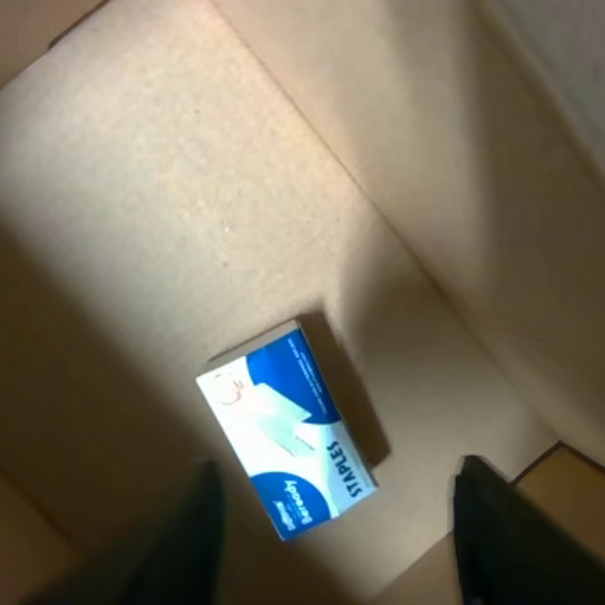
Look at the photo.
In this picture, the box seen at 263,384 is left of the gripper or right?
Left.
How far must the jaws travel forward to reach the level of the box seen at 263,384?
48 mm.
